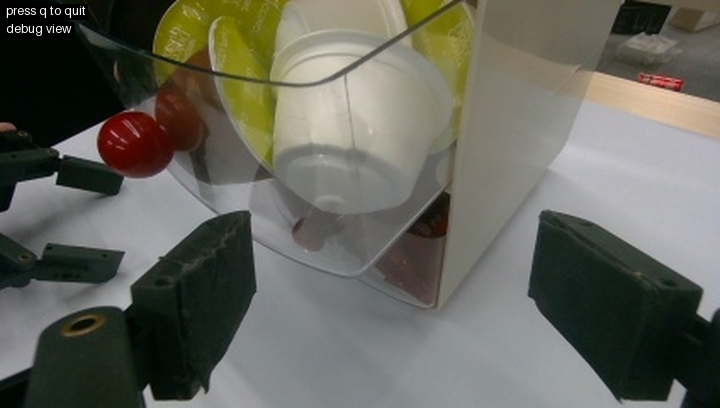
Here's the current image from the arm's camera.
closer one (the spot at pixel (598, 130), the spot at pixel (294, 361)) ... the spot at pixel (294, 361)
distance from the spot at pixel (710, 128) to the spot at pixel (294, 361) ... 382 mm
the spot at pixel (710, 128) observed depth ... 311 mm
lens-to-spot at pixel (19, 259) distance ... 194 mm
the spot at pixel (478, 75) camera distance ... 93 mm
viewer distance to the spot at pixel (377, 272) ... 185 mm
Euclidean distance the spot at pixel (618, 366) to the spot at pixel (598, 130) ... 276 mm
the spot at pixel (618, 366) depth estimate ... 71 mm
